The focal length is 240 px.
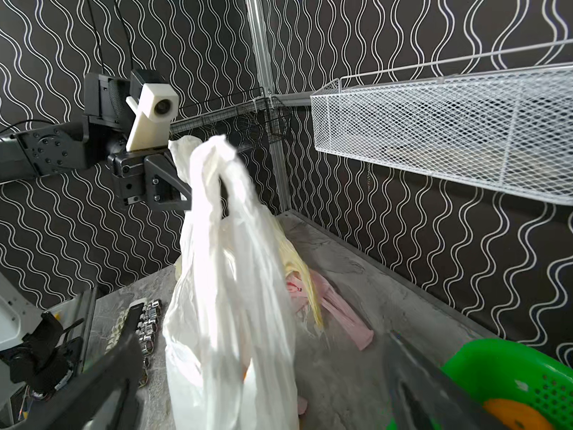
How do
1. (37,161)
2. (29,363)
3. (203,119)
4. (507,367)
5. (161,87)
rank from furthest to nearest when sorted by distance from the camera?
(203,119)
(29,363)
(507,367)
(37,161)
(161,87)

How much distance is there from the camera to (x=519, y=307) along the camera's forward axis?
45.5 centimetres

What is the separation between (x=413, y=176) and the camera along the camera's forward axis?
0.53 metres

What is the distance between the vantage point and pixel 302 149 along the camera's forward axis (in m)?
0.83

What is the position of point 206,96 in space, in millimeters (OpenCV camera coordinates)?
(-256, -349, 734)

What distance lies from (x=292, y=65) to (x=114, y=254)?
78.2 cm

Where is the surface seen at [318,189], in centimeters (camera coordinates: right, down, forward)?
(10.3, -8.3, 82.8)

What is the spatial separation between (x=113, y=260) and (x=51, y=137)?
56.6 centimetres

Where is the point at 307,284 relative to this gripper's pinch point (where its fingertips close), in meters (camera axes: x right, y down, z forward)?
(0.054, 0.099, 0.468)

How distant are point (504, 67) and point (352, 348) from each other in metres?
0.48

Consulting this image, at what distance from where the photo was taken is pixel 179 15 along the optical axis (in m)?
0.63

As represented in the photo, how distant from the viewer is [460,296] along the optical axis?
0.54m

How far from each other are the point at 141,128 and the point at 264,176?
27.56 inches

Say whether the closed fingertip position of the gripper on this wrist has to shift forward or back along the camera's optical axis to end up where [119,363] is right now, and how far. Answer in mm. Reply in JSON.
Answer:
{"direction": "back", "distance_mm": 23}

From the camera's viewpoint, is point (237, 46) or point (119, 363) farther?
point (237, 46)

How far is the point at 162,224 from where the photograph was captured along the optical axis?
781mm

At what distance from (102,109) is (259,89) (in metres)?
0.61

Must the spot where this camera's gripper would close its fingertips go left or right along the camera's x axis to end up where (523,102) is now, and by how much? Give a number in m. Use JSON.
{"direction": "right", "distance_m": 0.232}

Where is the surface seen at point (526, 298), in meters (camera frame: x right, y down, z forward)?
(0.394, 0.128, 0.442)

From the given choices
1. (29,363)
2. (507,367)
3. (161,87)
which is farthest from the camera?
(29,363)

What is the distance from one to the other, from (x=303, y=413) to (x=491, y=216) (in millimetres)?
435

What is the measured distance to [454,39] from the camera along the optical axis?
15.54 inches

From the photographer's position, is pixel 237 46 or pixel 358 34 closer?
pixel 358 34

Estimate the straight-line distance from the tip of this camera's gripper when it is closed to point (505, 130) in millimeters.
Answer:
316

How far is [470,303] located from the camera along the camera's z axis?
52.3 centimetres

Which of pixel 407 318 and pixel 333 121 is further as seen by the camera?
pixel 407 318

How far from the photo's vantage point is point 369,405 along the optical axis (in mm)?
400
